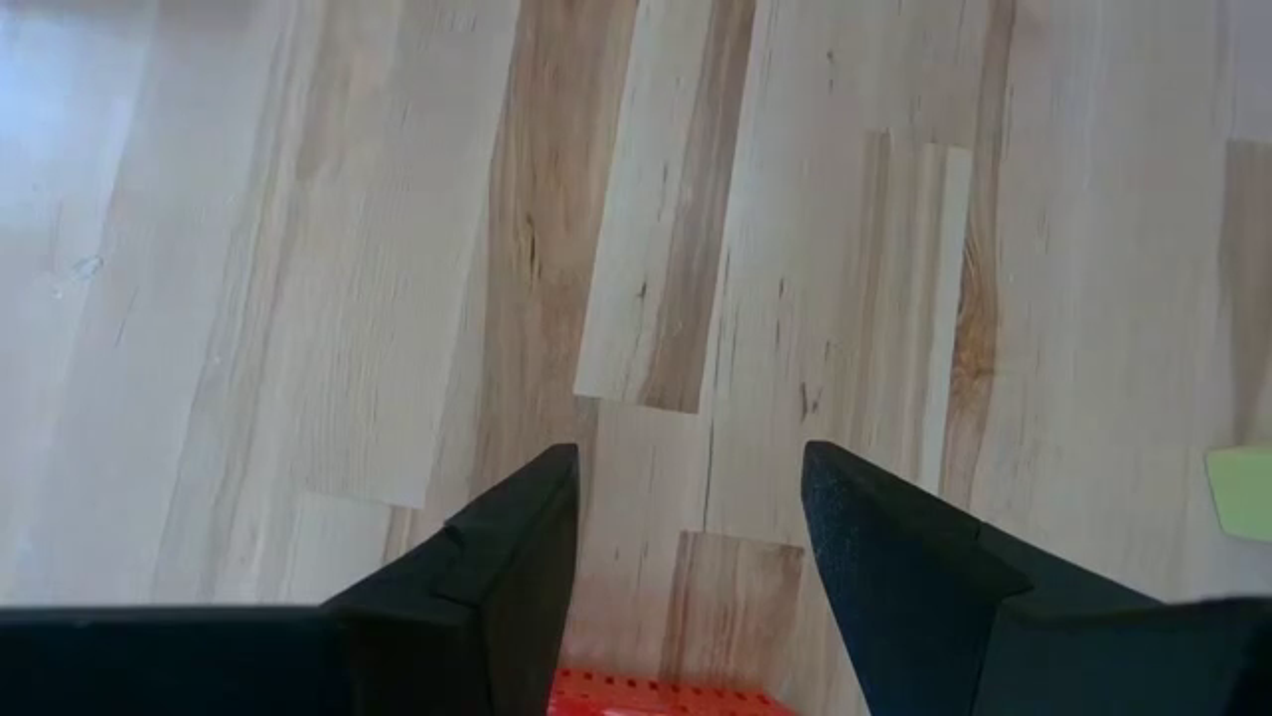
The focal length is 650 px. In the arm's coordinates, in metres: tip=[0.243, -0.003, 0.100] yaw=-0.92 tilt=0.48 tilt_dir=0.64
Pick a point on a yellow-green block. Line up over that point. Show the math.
Yellow-green block: at (1239, 466)
Going straight down, the gripper lands at: (670, 463)
Gap right in the image ≈ 0.192 m
Gap up in the image ≈ -0.002 m
Image right, in the arm's axes = (cos(yaw), sin(yaw)) = (cos(-0.92), sin(-0.92)) = (0.606, -0.796)
Image up, in the arm's axes = (-sin(yaw), cos(yaw)) = (0.796, 0.606)
Move = gap right × image right + gap up × image up = 0.192 × (0.606, -0.796) + (-0.002) × (0.796, 0.606) = (0.115, -0.154) m
New position = tip + move = (0.243, -0.003) + (0.115, -0.154) = (0.358, -0.157) m
Length of the move = √(0.115² + (-0.154)²) = 0.192 m
Lined up before the move (within 0.02 m)? 0.192 ≥ 0.02, so no
